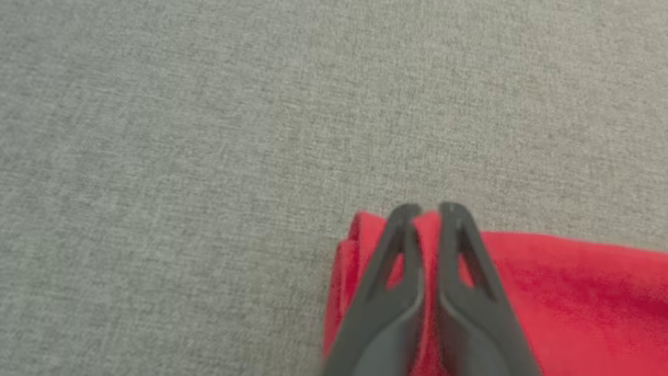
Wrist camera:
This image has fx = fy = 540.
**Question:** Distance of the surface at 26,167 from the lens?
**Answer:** roughly 171 mm

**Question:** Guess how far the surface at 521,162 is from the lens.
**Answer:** roughly 181 mm

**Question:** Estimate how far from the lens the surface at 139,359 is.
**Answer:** roughly 142 mm

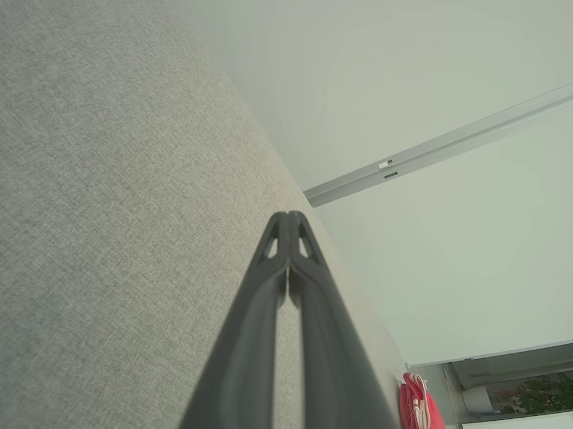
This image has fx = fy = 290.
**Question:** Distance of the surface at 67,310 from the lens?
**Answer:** roughly 138 mm

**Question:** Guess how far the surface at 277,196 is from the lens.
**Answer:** roughly 375 mm

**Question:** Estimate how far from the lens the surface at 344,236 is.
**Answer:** roughly 948 mm

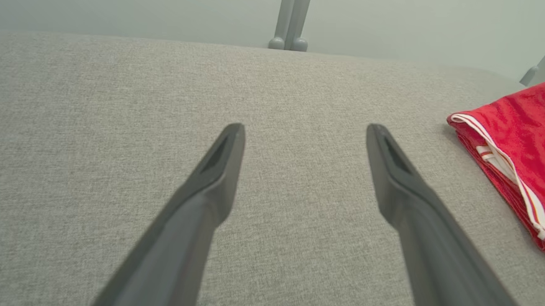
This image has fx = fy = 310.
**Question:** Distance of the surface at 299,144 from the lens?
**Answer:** roughly 271 mm

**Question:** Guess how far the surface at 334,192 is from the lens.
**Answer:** roughly 242 mm

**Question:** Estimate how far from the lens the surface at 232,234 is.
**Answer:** roughly 205 mm

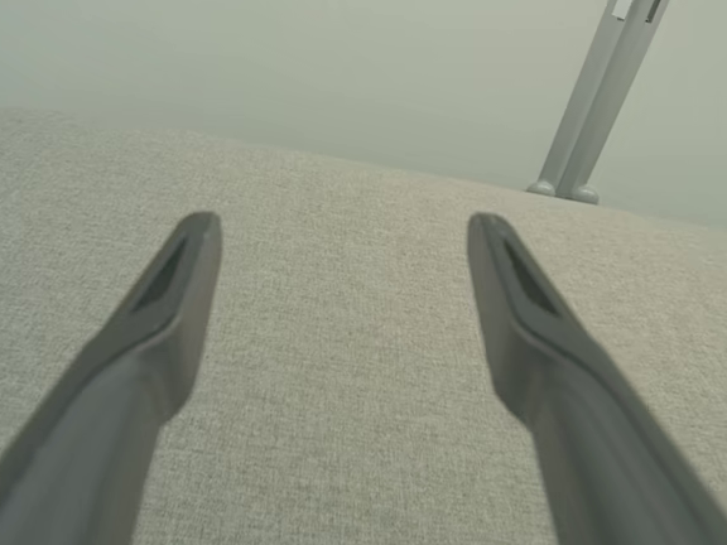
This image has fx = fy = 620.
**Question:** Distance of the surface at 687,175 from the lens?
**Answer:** roughly 842 mm

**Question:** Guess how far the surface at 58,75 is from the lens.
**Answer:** roughly 732 mm

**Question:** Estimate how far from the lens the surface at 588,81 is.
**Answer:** roughly 757 mm

